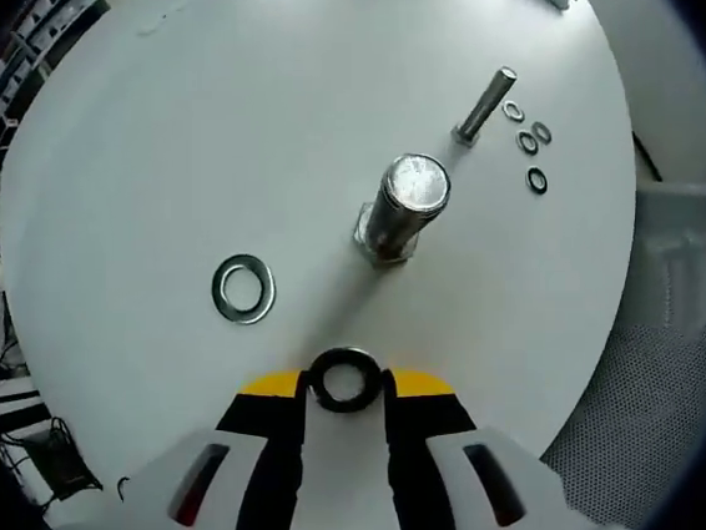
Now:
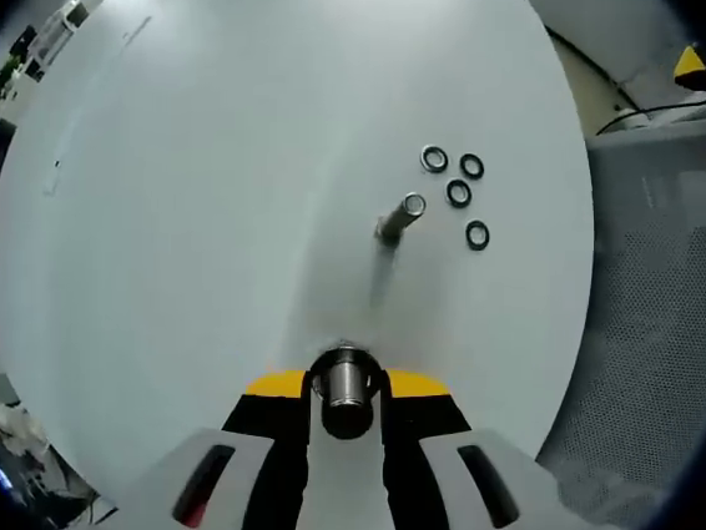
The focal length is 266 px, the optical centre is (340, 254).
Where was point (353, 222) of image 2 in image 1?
[436, 116]
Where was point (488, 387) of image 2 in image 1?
[517, 344]
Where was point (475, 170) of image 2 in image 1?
[545, 136]
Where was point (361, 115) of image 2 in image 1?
[462, 60]
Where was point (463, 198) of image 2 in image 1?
[531, 148]
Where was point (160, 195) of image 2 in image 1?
[266, 46]
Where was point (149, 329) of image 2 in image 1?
[185, 140]
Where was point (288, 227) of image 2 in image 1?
[378, 97]
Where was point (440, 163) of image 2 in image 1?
[518, 116]
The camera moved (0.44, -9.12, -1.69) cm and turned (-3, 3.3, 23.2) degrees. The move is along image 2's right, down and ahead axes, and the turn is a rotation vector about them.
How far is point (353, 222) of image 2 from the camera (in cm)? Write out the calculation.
Same point in image 1: (436, 116)
Lens distortion: too large to triangulate
Depth by eye ≈ 15.8 cm
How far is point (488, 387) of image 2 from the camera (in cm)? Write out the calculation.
Same point in image 1: (517, 344)
Lens distortion: too large to triangulate
Depth by eye ≈ 14.9 cm
